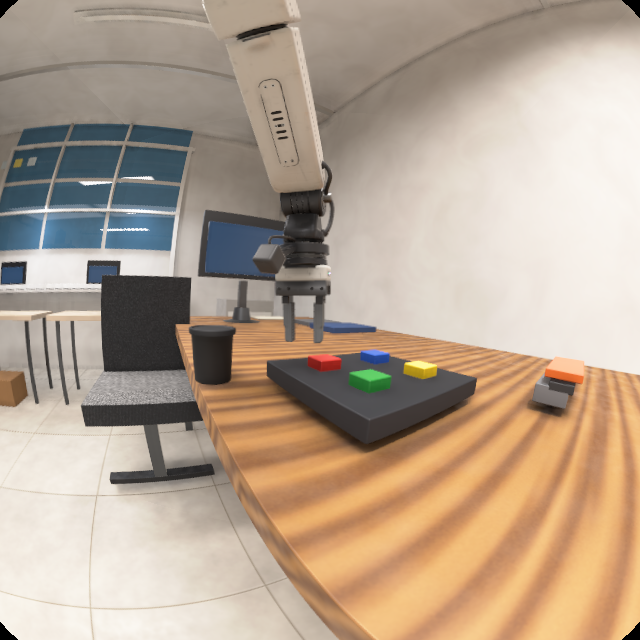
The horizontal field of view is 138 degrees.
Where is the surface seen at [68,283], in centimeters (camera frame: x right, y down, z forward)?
(-282.3, -41.0, 200.6)

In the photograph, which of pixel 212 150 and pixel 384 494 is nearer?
pixel 384 494

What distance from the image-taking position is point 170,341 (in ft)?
3.599

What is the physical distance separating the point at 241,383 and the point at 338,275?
6.454 ft

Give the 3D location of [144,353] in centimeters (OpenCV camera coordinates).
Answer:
(-80.7, 15.4, 102.9)

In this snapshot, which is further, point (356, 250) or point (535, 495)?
point (356, 250)

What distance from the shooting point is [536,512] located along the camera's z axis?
0.114 meters

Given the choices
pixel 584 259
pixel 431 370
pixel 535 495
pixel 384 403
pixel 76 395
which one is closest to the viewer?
pixel 535 495

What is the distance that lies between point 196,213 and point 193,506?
299.4 cm

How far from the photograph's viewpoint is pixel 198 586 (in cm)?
46.6

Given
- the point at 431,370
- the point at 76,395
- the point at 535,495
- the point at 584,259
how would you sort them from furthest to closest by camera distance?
the point at 76,395 > the point at 584,259 > the point at 431,370 > the point at 535,495

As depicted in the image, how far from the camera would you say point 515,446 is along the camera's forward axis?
216 mm

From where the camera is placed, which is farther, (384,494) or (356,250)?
(356,250)

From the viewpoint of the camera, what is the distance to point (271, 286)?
135.42 inches

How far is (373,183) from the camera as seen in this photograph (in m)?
1.900

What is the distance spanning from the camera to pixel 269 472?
0.195 meters

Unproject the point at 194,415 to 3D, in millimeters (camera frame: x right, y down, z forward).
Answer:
(-437, 333, 813)

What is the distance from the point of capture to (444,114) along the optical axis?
1274 millimetres

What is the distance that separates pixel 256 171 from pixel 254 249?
2.475 metres

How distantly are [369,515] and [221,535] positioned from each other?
38.77 inches

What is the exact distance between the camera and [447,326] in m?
1.420

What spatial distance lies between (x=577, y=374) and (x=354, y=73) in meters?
2.701

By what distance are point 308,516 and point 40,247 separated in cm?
367.1
